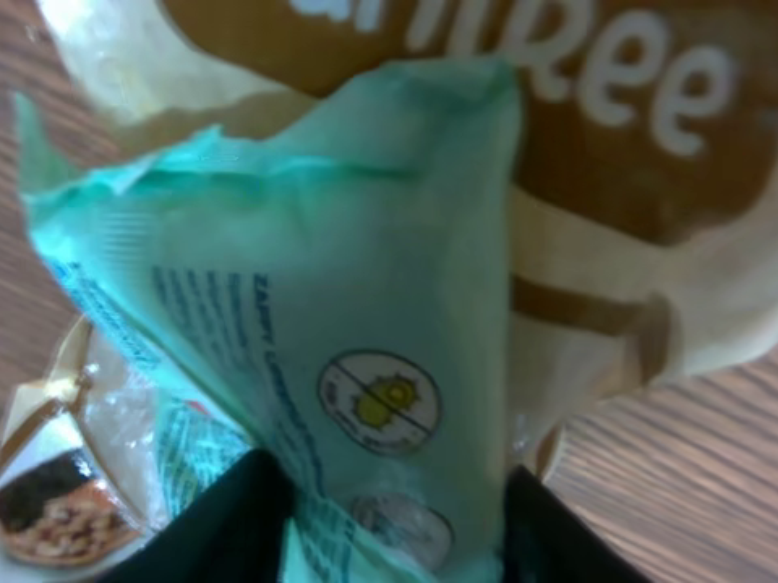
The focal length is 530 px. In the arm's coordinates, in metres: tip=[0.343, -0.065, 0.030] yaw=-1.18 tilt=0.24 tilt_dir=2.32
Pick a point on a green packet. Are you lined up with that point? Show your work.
Green packet: at (279, 264)
Where the gripper would land: (413, 355)
Error right in the image ≈ -0.005 m
Error up in the image ≈ 0.053 m
Image right, in the arm's axes = (cos(yaw), sin(yaw)) = (cos(-1.18), sin(-1.18)) = (0.381, -0.925)
Image up, in the arm's axes = (-sin(yaw), cos(yaw)) = (0.925, 0.381)
Move = error right * image right + error up * image up = -0.005 * (0.381, -0.925) + 0.053 * (0.925, 0.381) = (0.047, 0.025) m
New position = tip + move = (0.343, -0.065) + (0.047, 0.025) = (0.390, -0.040) m
Length of the move = sqrt(0.047^2 + 0.025^2) = 0.053 m
Lined up (within 0.02 m)? 0.053 >= 0.02, so no
